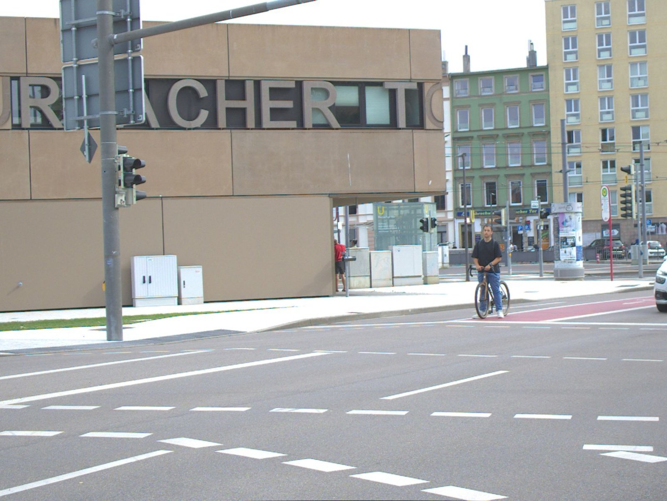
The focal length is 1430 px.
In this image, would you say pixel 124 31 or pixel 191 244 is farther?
pixel 191 244

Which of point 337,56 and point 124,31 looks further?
point 337,56

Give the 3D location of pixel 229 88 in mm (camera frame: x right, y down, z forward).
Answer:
(-2808, -4350, 38735)

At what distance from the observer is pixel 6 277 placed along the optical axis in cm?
3651

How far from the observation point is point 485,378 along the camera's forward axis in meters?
15.4

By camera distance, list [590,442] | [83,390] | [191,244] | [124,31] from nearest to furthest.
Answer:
[590,442] < [83,390] < [124,31] < [191,244]

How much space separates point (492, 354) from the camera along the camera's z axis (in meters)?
18.7

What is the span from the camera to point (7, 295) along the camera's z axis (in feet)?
120

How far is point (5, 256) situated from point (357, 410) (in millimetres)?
25415

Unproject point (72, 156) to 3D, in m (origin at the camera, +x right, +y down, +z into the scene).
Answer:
(-6.75, -2.43, 37.13)

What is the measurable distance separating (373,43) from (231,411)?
2878 centimetres

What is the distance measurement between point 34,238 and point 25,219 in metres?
0.54

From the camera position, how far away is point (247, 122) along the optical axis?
39164 mm

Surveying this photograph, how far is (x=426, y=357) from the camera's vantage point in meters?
18.2

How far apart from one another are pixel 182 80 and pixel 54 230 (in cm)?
530

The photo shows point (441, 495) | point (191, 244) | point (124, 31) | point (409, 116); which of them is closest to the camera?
point (441, 495)

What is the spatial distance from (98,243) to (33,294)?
2.12 meters

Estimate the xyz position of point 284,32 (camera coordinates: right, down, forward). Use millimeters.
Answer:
(-1351, -5954, 39290)

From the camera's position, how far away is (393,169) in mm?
40448

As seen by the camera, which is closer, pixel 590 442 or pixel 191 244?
pixel 590 442

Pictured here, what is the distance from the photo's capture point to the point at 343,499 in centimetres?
828

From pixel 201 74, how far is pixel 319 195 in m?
4.63

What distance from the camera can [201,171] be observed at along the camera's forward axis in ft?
126
